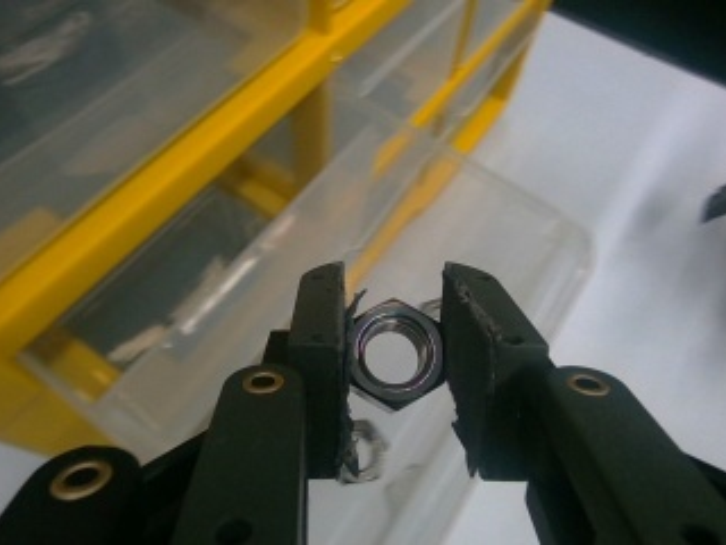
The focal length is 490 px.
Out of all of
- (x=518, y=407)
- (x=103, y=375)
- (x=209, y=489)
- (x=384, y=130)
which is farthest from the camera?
(x=103, y=375)

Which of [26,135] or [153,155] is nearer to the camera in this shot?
[26,135]

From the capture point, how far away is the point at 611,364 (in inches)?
13.31

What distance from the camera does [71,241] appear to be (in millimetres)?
109

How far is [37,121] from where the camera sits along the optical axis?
0.09 meters

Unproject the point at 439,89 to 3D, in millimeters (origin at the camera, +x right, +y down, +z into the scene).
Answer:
(42, -101, 274)

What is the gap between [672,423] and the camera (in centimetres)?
32.3

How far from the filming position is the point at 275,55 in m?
0.14

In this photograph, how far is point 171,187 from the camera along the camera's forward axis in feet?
0.40

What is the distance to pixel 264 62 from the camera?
13.7cm

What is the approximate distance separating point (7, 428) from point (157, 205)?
2.40 inches

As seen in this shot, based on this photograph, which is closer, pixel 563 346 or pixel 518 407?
pixel 518 407

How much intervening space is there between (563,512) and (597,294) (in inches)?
13.17

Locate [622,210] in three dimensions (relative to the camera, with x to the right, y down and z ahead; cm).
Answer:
(21.1, -5.1, 40.3)

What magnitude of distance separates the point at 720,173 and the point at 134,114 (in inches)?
19.09

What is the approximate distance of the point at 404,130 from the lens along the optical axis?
0.15 meters

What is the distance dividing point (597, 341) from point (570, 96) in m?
0.24
